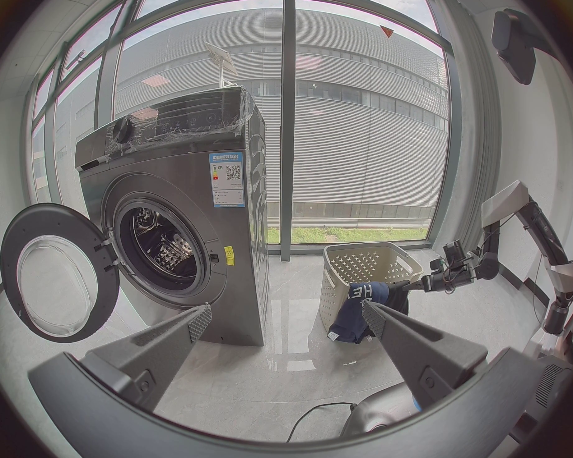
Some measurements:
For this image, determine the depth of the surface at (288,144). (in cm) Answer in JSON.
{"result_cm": 82.7}
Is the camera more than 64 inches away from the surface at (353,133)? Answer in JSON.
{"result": false}
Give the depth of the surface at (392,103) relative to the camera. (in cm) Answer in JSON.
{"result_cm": 83.4}
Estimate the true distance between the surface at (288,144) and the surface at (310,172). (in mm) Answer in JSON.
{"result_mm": 280}
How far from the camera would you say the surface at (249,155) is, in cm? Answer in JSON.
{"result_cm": 29.3}
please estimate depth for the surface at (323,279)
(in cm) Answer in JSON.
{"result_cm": 65.1}
